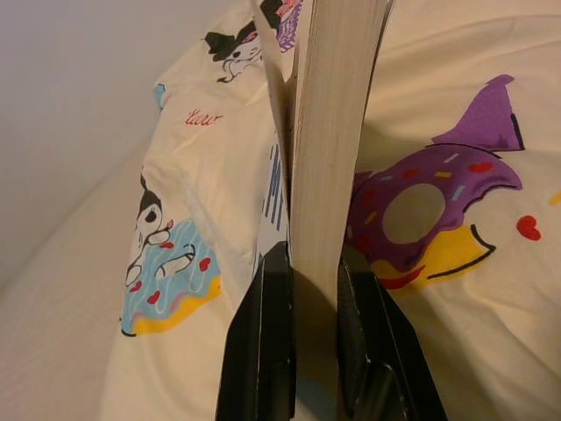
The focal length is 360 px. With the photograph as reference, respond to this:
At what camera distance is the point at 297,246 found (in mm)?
83

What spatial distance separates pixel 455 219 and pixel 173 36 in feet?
2.682

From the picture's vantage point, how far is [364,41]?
0.075 m

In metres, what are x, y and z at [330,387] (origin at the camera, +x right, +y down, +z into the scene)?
(0.012, 0.043, 0.085)

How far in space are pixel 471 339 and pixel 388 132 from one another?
5.70 inches

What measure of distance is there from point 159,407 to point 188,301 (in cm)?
8.3

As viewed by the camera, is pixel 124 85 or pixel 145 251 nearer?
pixel 145 251

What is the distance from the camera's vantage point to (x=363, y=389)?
70mm

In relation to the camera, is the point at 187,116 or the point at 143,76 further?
the point at 143,76

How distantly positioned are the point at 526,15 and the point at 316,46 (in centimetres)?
20.4

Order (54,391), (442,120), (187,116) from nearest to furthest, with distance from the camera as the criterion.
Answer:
(442,120), (54,391), (187,116)

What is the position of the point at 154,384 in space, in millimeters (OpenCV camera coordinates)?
(-90, 129, 261)

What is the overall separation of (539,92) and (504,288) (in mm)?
117

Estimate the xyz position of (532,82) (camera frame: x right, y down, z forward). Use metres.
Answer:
(0.130, -0.064, 0.183)

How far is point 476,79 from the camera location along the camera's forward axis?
207 millimetres

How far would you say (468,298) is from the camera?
0.119 m

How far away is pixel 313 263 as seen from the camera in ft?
0.273

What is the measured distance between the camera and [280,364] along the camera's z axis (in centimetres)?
6.6

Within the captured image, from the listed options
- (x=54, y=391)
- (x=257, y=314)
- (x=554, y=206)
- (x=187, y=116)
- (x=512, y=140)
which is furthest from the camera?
(x=187, y=116)

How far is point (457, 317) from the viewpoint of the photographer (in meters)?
0.118

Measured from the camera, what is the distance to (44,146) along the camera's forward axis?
2.820 feet

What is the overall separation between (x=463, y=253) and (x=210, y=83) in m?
0.605

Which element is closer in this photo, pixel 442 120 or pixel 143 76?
pixel 442 120
